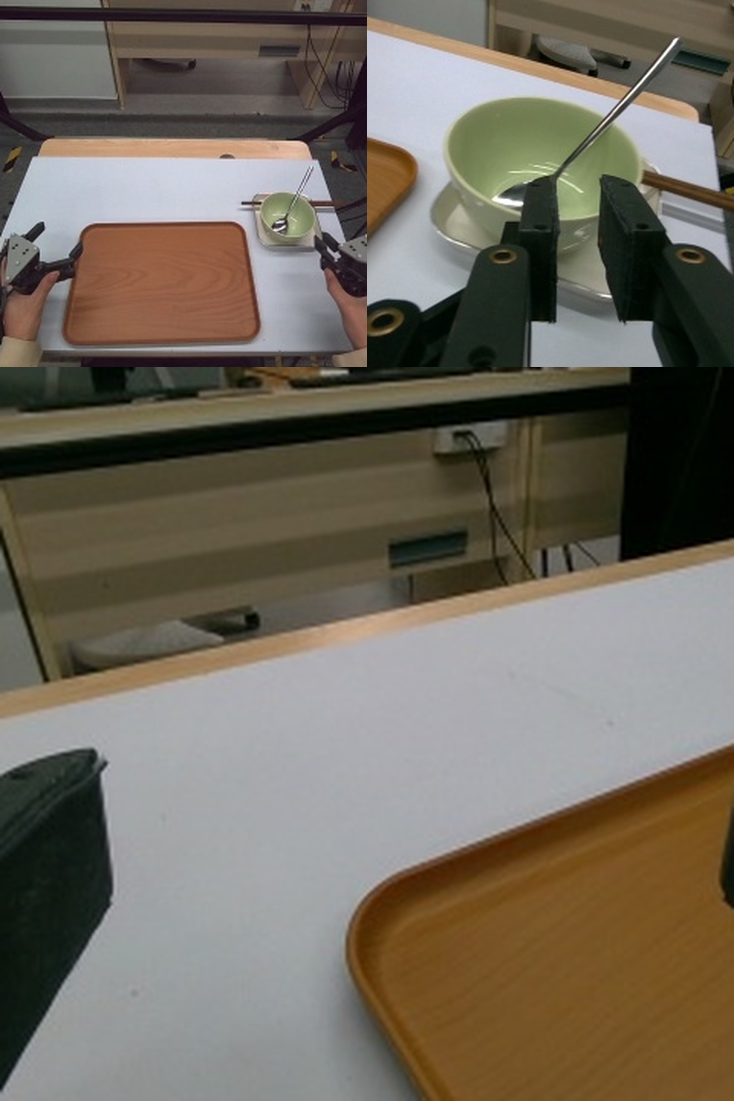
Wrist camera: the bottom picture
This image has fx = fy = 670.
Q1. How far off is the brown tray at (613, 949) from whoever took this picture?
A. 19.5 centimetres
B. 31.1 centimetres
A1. A

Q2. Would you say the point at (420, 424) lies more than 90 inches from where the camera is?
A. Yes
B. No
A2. B

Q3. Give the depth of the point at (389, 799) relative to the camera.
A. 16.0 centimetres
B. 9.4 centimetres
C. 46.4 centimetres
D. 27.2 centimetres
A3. D

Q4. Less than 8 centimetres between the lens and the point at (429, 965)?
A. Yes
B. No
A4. B

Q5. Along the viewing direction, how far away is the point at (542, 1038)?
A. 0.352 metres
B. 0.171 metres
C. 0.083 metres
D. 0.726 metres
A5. B

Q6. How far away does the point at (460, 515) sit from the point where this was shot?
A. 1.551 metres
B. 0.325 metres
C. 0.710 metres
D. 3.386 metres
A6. A

